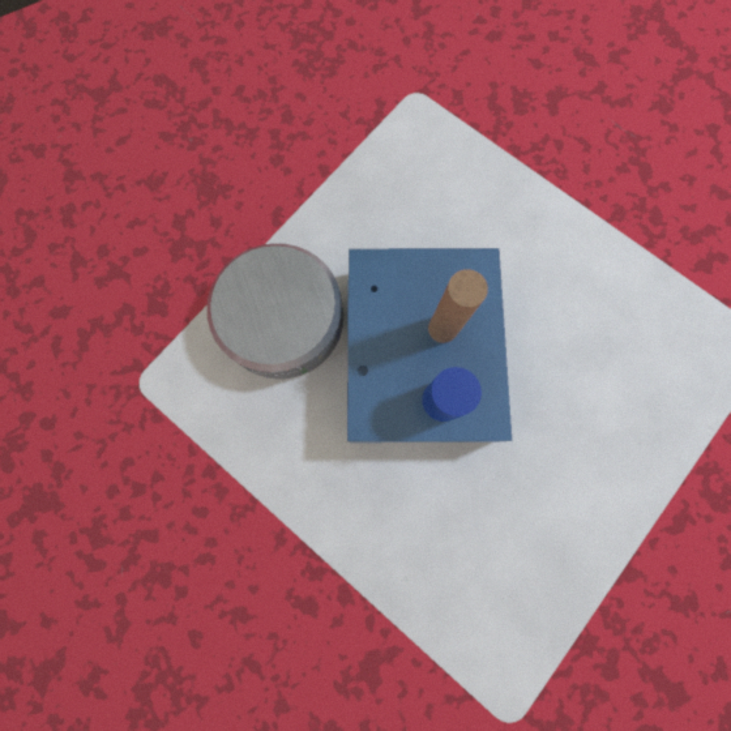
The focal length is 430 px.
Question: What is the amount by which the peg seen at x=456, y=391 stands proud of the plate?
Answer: around 0.039 m

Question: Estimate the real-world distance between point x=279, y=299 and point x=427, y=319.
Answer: around 0.092 m

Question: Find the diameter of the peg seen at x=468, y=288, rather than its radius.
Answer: around 0.018 m

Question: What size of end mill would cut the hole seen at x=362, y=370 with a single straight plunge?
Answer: around 0.007 m

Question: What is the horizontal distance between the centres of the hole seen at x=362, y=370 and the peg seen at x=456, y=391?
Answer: around 0.050 m

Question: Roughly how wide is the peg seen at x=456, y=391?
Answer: around 0.025 m

